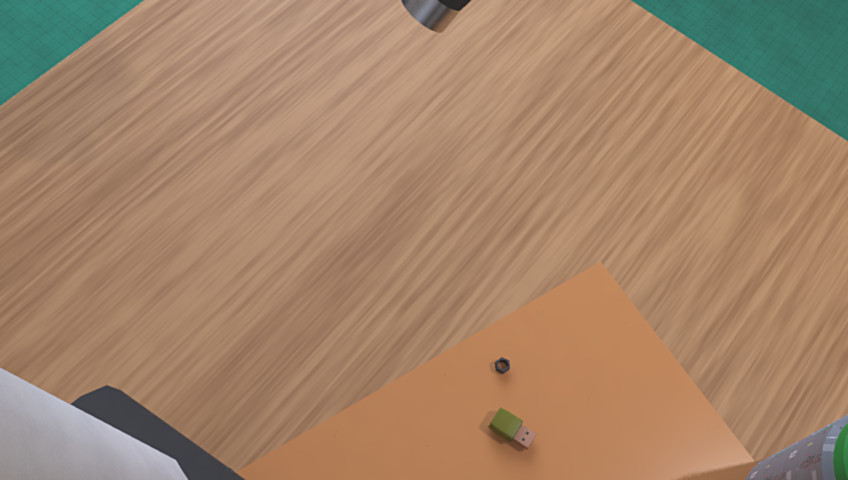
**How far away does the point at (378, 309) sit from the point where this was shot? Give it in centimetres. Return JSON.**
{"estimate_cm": 65}

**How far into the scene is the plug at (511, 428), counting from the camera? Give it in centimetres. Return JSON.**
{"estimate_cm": 61}

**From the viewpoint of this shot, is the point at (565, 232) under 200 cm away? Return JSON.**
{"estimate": true}

